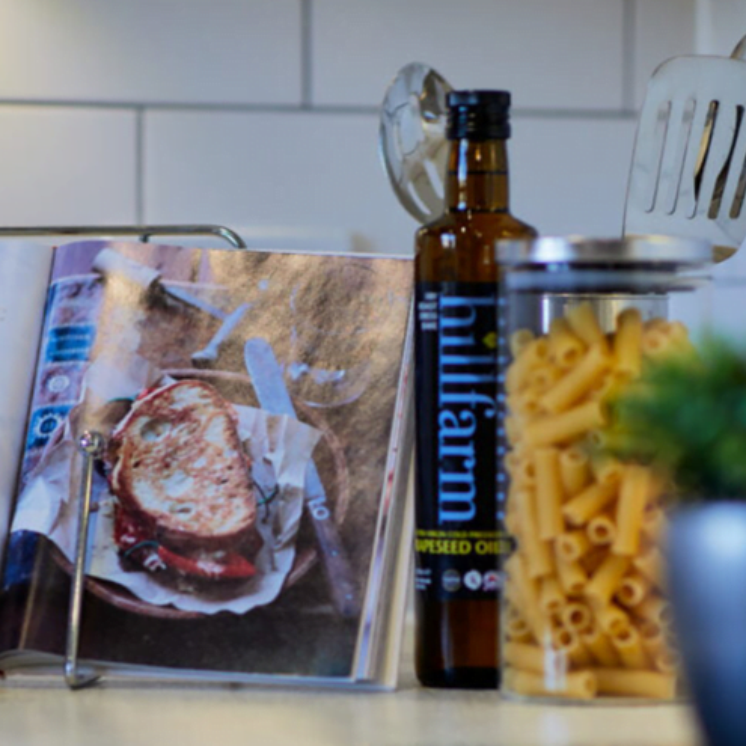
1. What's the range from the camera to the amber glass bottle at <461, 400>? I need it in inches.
51 in
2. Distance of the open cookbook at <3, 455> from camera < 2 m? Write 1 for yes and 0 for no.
1
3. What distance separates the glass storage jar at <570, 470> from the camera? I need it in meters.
1.22 m
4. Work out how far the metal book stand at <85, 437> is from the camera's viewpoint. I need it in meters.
1.32 m
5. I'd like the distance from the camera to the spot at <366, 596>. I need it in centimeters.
130 cm
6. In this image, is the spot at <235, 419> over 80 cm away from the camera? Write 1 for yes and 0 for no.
1
